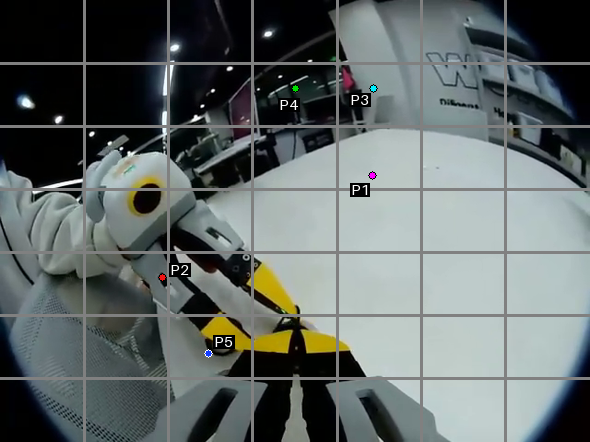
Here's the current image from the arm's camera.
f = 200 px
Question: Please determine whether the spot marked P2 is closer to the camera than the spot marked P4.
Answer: Yes.

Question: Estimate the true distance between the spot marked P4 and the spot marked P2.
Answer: 4028 mm.

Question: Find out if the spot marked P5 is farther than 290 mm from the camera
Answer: No.

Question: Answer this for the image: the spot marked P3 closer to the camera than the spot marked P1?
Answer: No.

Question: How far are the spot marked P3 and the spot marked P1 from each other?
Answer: 2174 mm.

